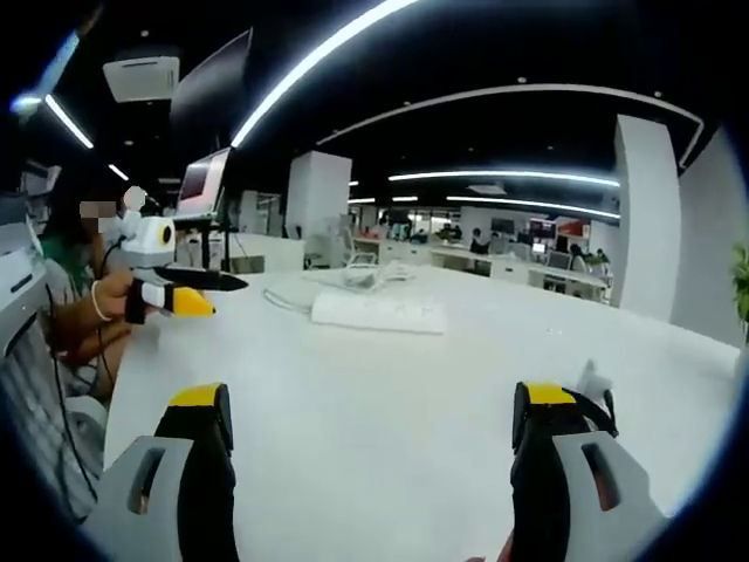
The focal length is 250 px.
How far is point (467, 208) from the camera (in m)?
5.22
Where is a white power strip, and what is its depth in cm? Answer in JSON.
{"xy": [368, 310], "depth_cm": 36.7}
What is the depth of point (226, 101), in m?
0.55
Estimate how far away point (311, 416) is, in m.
0.18
